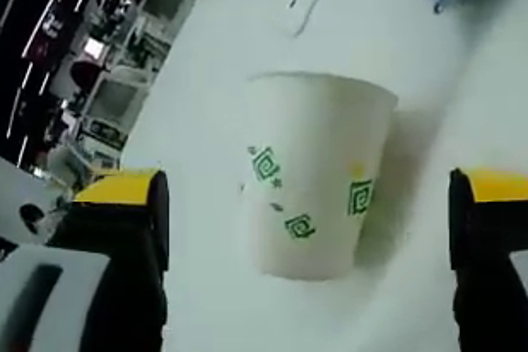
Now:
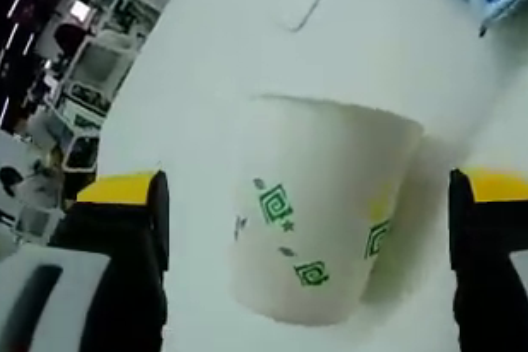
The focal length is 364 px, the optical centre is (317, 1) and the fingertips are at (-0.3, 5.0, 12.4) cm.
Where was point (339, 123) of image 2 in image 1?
[320, 91]
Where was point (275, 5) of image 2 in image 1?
[275, 18]
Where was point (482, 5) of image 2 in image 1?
out of view
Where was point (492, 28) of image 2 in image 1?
[450, 6]
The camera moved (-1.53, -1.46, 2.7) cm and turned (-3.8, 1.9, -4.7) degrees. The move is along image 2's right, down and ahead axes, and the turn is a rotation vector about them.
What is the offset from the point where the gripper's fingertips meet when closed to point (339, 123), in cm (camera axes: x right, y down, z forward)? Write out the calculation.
Same point in image 1: (320, 91)
Lens distortion: small
Without the rotation = (320, 91) rotated by (3.8, -1.9, 4.7) degrees = (302, 65)
Shift in y = 65 − 123 = -58 px
Pixels from centre = 65 − 1 = 64 px
Depth = (focal length × move down − pixels from centre × move ahead) ÷ shift = (364 × (-1.46) − 64 × 2.7) ÷ (-58) = (-531.44 − 172.8) ÷ (-58) = -704.24 ÷ (-58) = 12.1 cm
Right of the camera = (x − centre x) × depth ÷ focal length = (339 − 317) × 12.1 ÷ 364 = 0.7 cm
Down from the camera = (y − centre y) × depth ÷ focal length = (123 − 1) × 12.1 ÷ 364 = 4.1 cm
From the fingertips = (right, down, depth) − fingertips = (0.7, 4.1, 12.1) − (-0.3, 5.0, 12.4) = (1.0, -0.9, -0.3) cm
Between the fingers? yes
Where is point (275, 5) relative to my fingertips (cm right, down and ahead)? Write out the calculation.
Same point in image 1: (275, 18)
Lens distortion: too large to triangulate
Estimated depth ≈ 36.0 cm
Right of the camera = (x − centre x) × depth ÷ focal length = (275 − 317) × 36.0 ÷ 364 = -4.2 cm
Down from the camera = (y − centre y) × depth ÷ focal length = (5 − 1) × 36.0 ÷ 364 = 0.4 cm
From the fingertips = (right, down, depth) − fingertips = (-4.2, 0.4, 36.0) − (-0.3, 5.0, 12.4) = (-3.9, -4.6, 23.6) cm
Between the fingers? no
